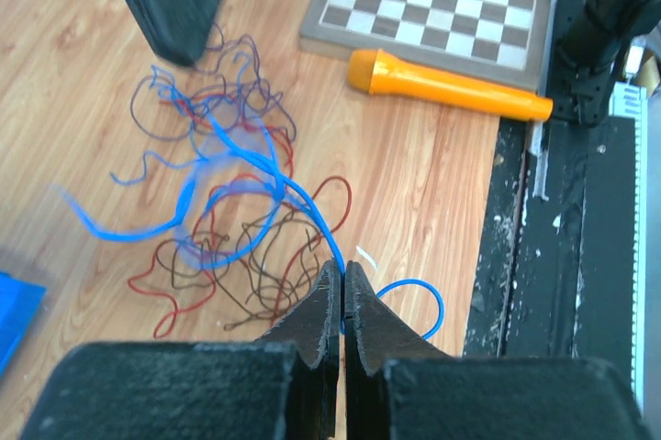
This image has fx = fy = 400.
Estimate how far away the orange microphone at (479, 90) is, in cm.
45.0
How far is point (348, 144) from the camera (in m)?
0.454
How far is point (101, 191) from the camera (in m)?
0.434
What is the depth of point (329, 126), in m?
0.461
